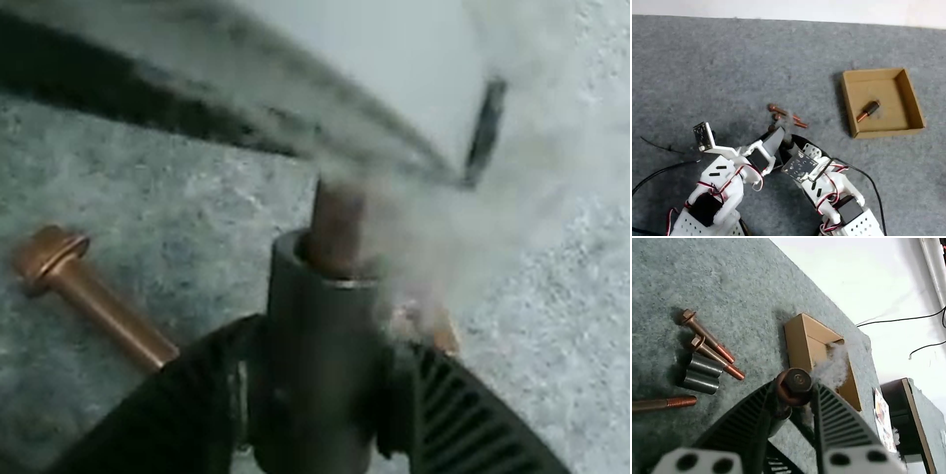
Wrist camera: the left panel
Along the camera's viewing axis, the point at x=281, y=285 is 0.119 m out.
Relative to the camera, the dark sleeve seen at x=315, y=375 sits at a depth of 0.119 m.
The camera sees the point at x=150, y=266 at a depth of 0.217 m.
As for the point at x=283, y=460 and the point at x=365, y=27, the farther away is the point at x=283, y=460.
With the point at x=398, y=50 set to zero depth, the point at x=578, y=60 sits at 0.315 m.
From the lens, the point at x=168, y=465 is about 0.096 m away.
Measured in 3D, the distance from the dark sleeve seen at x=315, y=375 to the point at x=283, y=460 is 0.015 m.
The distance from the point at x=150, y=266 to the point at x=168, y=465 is 0.125 m.
